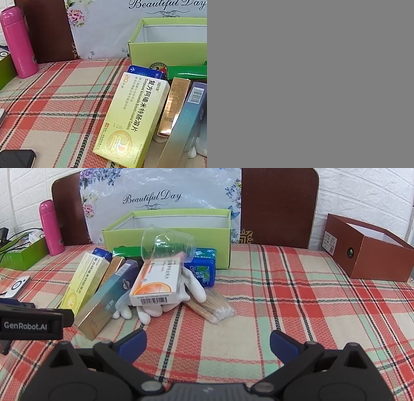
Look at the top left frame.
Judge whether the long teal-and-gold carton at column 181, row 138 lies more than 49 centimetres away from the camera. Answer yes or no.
no
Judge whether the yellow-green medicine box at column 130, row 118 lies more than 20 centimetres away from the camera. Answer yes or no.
yes
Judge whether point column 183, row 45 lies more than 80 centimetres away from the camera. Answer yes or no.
no
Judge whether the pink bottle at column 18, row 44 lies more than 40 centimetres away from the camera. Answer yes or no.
yes
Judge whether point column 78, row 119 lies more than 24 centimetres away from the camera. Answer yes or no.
yes
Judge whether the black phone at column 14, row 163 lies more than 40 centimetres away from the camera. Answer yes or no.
no
